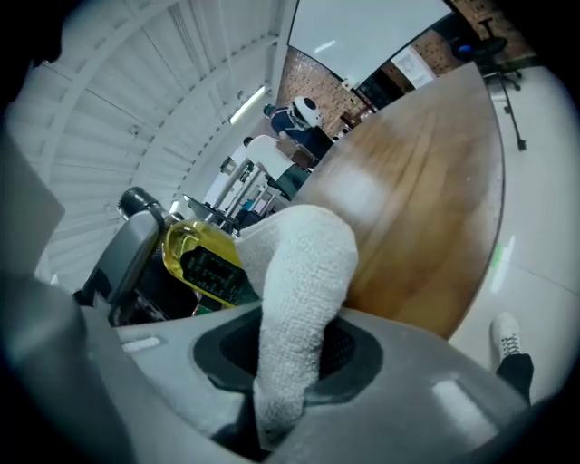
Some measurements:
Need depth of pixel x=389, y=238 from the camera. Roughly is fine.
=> 0.1 metres
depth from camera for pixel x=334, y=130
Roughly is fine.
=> 3.2 metres
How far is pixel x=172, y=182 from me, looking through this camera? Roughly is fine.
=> 2.5 metres
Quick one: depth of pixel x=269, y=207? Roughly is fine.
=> 3.0 metres
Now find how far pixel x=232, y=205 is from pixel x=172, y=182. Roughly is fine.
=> 1.6 metres
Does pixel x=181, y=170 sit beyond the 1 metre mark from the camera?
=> yep
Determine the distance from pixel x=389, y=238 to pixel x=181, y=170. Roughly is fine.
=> 3.9 metres
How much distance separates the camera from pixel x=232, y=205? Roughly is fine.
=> 3.2 metres
